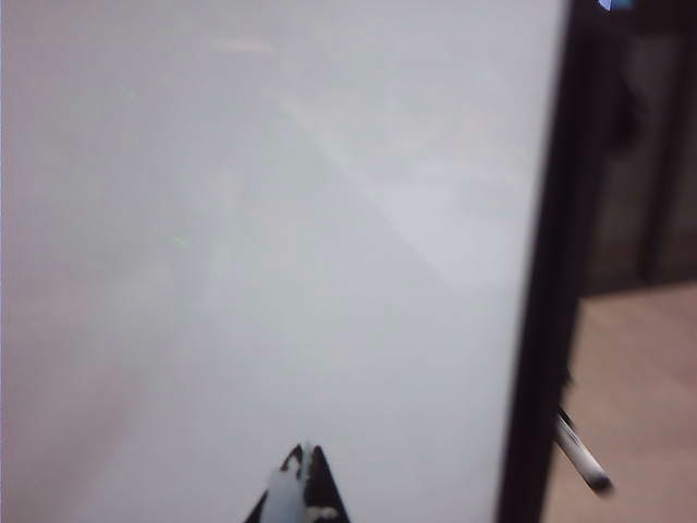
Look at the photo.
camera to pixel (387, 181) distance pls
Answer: ~29.3 centimeters
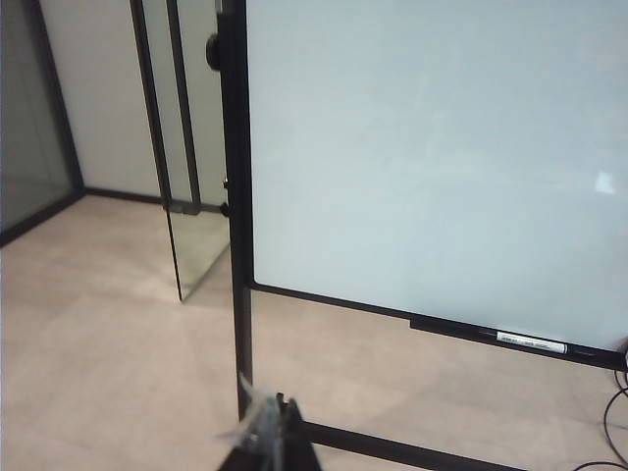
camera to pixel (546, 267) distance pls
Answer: ~68.2 centimeters
